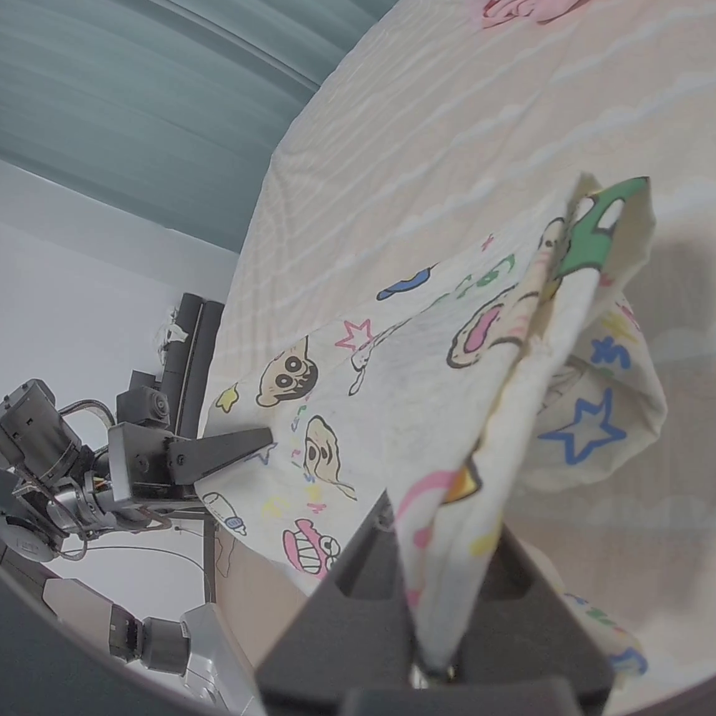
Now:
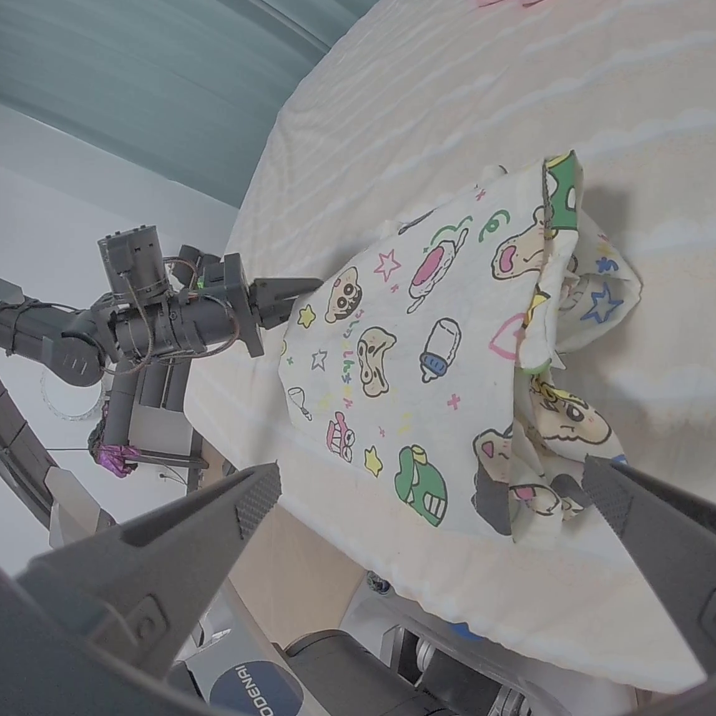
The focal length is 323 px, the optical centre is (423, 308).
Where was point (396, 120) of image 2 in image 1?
[405, 163]
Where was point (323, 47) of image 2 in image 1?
[313, 87]
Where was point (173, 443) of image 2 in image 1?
hidden
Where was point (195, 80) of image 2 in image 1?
[185, 126]
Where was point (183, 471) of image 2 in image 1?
[198, 523]
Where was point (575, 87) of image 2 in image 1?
[634, 119]
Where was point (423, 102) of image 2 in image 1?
[435, 140]
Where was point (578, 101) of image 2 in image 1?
[643, 137]
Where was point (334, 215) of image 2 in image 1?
[343, 276]
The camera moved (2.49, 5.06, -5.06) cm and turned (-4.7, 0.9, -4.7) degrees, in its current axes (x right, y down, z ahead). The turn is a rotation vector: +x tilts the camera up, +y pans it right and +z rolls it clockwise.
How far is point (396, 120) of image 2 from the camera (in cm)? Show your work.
In image 1: (405, 163)
Lens distortion: too large to triangulate
Estimated depth ≈ 40.6 cm
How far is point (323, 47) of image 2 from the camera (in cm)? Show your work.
In image 1: (313, 87)
Lens distortion: too large to triangulate
Estimated depth ≈ 122.6 cm
